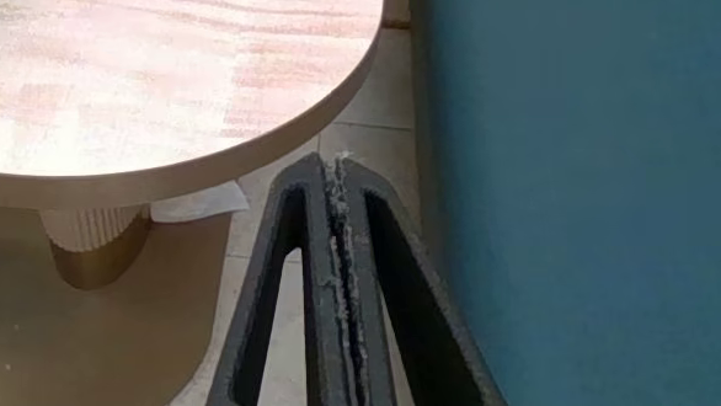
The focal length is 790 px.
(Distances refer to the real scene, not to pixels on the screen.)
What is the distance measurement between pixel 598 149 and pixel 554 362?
249 mm

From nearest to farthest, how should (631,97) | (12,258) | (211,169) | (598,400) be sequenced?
(211,169)
(598,400)
(631,97)
(12,258)

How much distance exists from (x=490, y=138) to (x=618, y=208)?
0.13m

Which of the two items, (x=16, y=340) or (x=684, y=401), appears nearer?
(x=684, y=401)

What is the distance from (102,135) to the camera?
1.021 ft

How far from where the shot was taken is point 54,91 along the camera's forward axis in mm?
327

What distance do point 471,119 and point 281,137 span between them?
48.6 cm

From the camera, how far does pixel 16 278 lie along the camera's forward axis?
42.58 inches

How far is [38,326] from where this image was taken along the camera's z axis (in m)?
1.03

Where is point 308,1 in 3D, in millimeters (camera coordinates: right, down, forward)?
(-28, -101, 398)

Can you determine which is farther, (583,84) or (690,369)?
(583,84)

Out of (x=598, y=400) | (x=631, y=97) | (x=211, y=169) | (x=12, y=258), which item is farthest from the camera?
(x=12, y=258)

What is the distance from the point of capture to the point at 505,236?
0.69 metres

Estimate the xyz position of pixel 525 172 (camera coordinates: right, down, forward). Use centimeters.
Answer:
(14.6, -2.8, 74.7)

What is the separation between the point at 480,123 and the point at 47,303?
2.154 feet

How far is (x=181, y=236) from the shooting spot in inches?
45.83

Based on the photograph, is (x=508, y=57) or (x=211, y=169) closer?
(x=211, y=169)

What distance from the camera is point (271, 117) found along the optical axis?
0.33m

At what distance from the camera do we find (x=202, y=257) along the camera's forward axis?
3.758ft

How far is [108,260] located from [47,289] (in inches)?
4.17

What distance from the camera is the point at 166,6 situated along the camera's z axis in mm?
379

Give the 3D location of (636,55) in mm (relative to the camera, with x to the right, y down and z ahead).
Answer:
(287, -156, 886)

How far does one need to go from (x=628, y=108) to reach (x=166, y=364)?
63.9 cm
